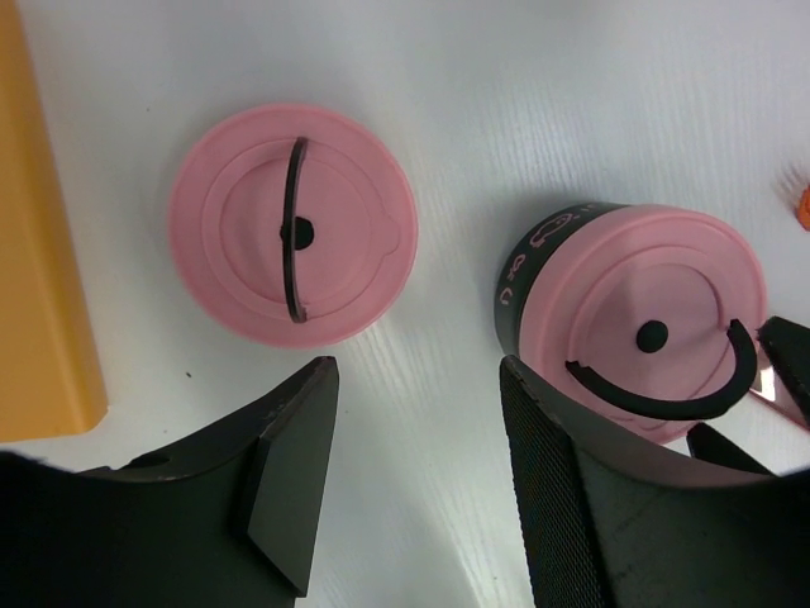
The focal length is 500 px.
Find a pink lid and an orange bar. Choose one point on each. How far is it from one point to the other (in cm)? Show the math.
Pink lid: pixel (356, 214), depth ≈ 25.0 cm
Orange bar: pixel (52, 385), depth ≈ 23.6 cm
Gap across the image ≈ 16.8 cm
Depth gap = 25.0 − 23.6 = 1.4 cm
Straight-line distance = √(gap across the image² + depth gap²) = √(16.8² + 1.4²) = 16.9 cm
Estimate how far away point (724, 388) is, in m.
0.21
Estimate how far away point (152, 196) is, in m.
0.24
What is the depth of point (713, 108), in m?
0.29
